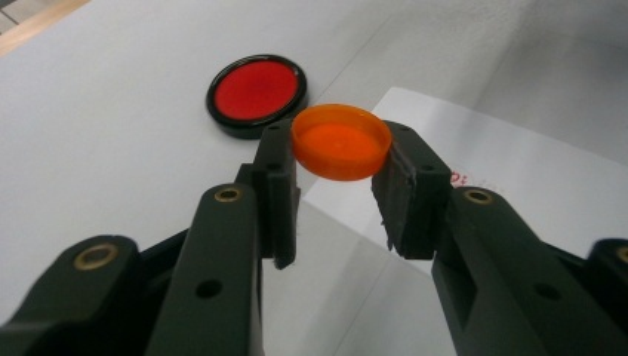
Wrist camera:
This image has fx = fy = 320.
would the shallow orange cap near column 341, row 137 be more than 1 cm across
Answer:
yes
